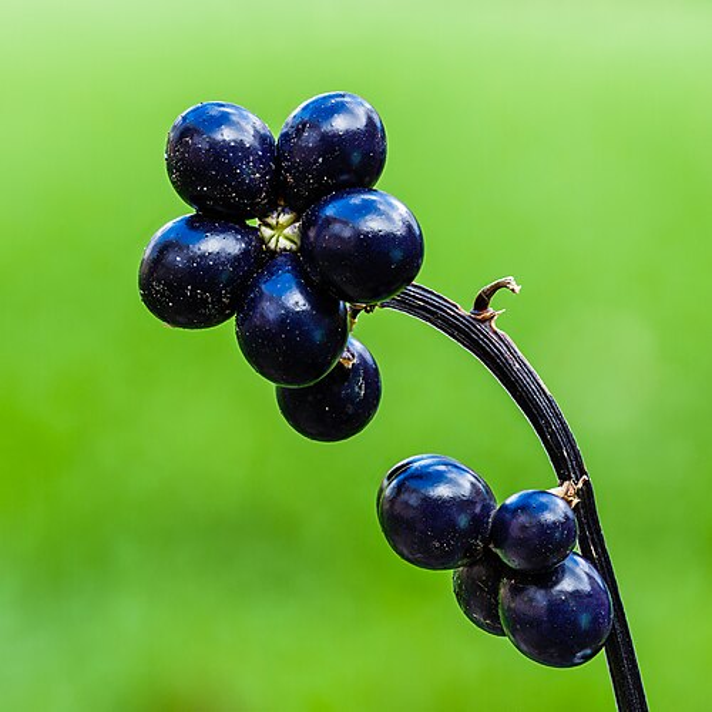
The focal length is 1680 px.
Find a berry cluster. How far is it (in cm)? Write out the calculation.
Location: (285, 249)
Edge pixels: (245, 110), (333, 437)
Size in the image = √((333 - 245)² + (437 - 110)²) = 339 px
Real size ≈ 2.6 cm
Depth = focal length × real size / size in the image = 1680 × 2.6 / 339 = 12.9 cm
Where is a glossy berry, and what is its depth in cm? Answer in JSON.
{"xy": [289, 325], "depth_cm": 12.6}
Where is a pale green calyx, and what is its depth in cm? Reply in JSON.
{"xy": [281, 229], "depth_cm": 13.1}
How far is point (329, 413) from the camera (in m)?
0.143
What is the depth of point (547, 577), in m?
0.140
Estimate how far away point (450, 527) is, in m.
0.140
